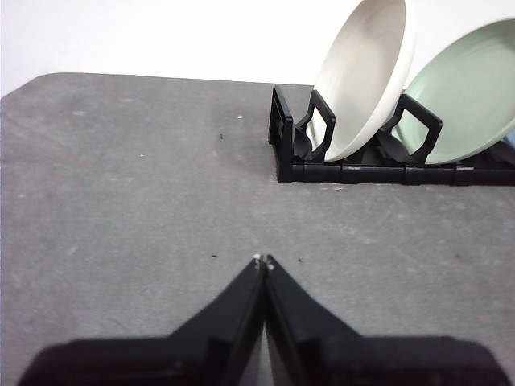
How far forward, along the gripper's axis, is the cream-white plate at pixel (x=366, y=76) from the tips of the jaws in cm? 33.5 cm.
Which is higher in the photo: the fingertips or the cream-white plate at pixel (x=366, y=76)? The cream-white plate at pixel (x=366, y=76).
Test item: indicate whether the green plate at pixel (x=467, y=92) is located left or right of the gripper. Right.
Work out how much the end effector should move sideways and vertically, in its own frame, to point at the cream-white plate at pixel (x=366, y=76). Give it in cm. Right 12.1 cm and up 5.0 cm.
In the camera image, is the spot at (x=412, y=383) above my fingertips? No.
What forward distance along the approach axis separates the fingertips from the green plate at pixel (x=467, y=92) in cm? 36.5 cm.
